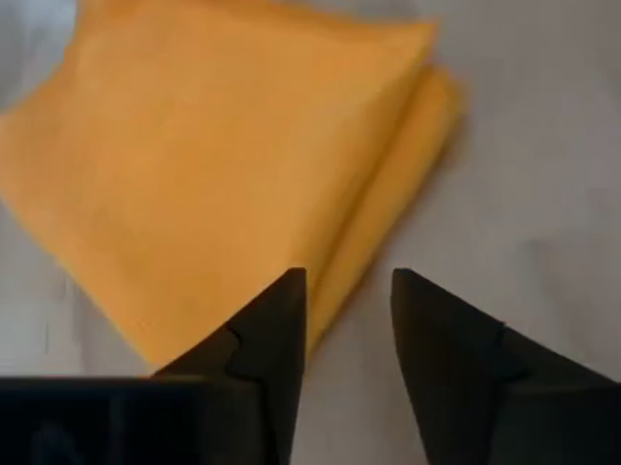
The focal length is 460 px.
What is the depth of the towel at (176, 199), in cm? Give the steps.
Actual size ≈ 15.1 cm
Endpoints: (107, 314), (295, 3)
Apparent size = √((295 − 107)² + (314 − 3)²) = 363 px
Depth = focal length × actual size / apparent size = 460 × 15.1 / 363 = 19.1 cm
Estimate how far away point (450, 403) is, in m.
0.074
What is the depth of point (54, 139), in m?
0.217
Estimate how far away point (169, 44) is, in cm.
20.8
